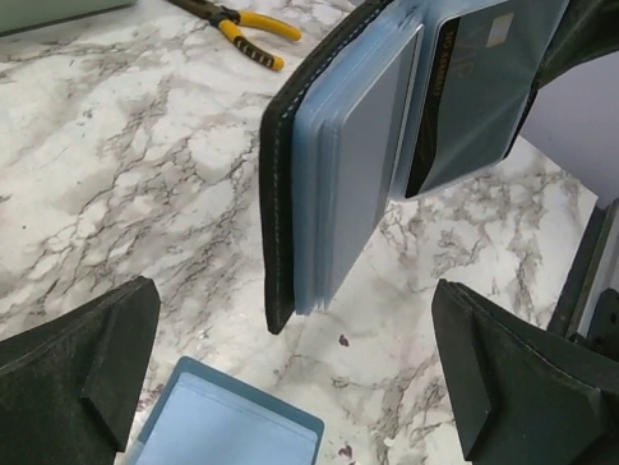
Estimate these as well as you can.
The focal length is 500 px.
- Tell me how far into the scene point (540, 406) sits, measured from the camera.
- 7.9 cm
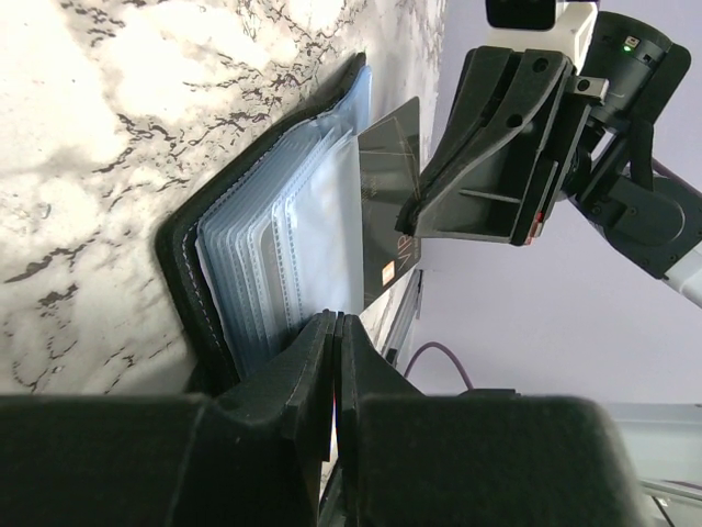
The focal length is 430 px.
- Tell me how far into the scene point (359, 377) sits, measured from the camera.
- 8.7 cm
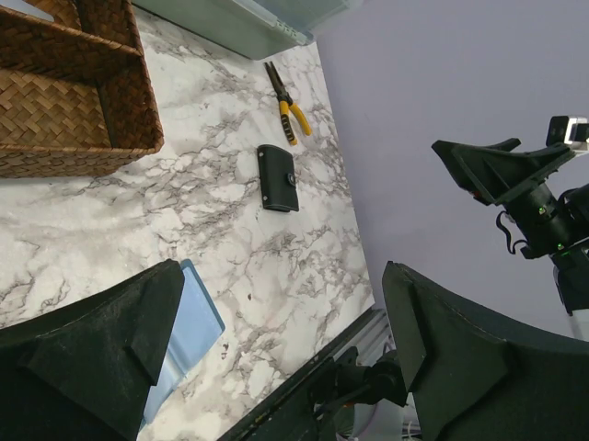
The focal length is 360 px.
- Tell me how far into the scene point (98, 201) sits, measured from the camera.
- 34.9 cm
